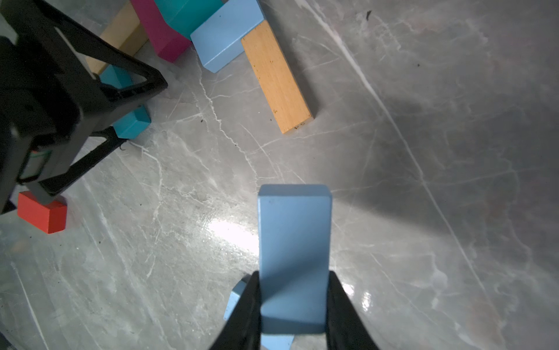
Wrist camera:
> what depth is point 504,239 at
~123 mm.
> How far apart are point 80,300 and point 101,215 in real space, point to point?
~114 mm.
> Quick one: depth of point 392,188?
~139 mm.
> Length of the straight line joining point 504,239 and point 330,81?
~148 mm.
